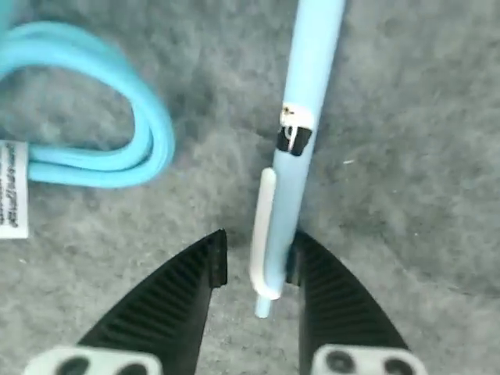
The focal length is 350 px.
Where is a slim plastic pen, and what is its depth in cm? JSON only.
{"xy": [312, 63], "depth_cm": 9.6}
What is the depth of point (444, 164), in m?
0.114
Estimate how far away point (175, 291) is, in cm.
9.9
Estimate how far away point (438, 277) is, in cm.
13.2
